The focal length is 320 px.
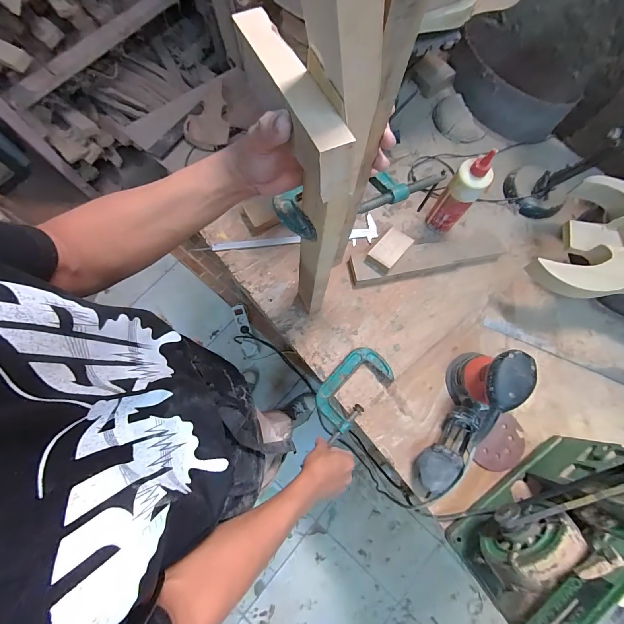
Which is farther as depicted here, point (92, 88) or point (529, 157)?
point (92, 88)

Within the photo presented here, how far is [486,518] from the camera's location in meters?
0.59

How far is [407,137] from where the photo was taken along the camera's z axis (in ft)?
2.79

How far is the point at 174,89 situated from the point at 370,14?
1586 mm

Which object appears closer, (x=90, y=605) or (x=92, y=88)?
(x=90, y=605)

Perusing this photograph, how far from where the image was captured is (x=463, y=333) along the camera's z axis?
2.331 ft

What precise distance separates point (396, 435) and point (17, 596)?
1.966 feet

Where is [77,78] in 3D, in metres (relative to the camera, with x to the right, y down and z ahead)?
(-0.830, -0.824, 1.113)

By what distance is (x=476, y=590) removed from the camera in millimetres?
1144

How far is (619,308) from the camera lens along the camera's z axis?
0.72 m

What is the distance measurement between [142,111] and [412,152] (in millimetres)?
1189

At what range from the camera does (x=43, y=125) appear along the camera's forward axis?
3.731 ft

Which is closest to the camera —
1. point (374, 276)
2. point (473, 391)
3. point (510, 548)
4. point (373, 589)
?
point (510, 548)

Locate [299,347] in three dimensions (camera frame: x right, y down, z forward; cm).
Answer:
(-2.9, 7.9, 69.1)

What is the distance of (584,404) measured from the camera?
65.5 centimetres

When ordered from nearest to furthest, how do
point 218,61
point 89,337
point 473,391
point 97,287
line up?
point 89,337
point 97,287
point 473,391
point 218,61

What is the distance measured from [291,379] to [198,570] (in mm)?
1014

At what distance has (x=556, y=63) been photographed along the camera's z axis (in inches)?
33.64

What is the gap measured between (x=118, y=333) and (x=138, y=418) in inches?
3.31

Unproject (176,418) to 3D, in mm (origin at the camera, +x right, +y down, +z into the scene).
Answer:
(-143, 113, 331)

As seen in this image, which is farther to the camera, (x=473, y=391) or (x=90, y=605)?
(x=473, y=391)

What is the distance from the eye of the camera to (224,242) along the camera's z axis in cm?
75.2

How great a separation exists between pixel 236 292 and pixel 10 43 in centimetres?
103.3
